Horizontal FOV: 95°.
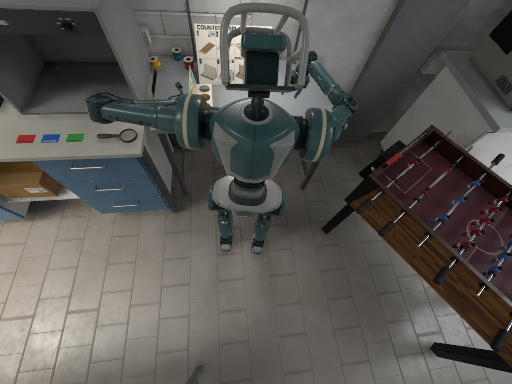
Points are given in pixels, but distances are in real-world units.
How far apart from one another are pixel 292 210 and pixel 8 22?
1.877 metres

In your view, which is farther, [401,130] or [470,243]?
[401,130]

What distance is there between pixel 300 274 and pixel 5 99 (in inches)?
78.72

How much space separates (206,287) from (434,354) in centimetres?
167.0

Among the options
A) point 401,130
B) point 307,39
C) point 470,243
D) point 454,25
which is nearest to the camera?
point 307,39

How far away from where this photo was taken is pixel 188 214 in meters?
1.958

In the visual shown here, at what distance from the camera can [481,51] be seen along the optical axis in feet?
4.990

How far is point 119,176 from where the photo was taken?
135.6cm

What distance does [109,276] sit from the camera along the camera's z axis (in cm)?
169.5

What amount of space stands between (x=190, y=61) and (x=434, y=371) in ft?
8.463

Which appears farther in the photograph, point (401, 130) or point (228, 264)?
point (401, 130)

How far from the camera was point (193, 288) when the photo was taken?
1.705m

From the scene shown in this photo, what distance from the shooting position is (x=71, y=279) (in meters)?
1.665

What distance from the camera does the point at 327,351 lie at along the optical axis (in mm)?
1597

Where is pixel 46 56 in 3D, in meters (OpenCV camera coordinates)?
(-1.202, -0.778, 1.349)

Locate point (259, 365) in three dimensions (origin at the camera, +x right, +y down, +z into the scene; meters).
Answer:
(0.023, 1.130, 1.530)

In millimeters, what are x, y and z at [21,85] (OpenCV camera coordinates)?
(-1194, -542, 1197)

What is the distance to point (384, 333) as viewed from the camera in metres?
1.677

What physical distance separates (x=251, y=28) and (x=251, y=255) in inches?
60.44

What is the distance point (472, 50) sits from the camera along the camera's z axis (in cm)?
170.8

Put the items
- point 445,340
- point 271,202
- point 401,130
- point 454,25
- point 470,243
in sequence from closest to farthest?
point 271,202, point 470,243, point 454,25, point 445,340, point 401,130

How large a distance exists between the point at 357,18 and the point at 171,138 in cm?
169.4

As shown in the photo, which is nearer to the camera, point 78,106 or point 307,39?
point 307,39
